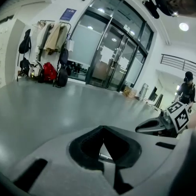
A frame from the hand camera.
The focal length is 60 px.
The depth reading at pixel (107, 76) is 2.4 m.
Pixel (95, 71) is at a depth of 2.1 m.
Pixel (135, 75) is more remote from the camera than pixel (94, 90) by 1.0 m.
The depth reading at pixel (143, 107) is 2.2 m.
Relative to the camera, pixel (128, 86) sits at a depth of 2.7 m.
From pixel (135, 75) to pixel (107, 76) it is 1.9 m.
